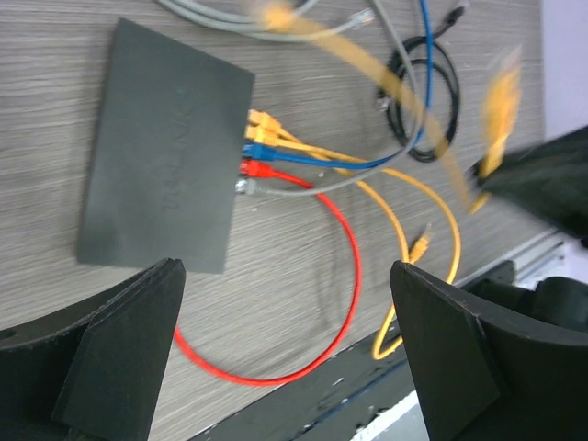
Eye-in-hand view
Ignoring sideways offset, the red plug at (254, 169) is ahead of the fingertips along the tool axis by 14.0 centimetres.
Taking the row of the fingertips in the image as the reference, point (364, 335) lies below it.
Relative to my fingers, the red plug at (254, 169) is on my left.
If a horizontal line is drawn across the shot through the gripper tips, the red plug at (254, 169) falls above it.
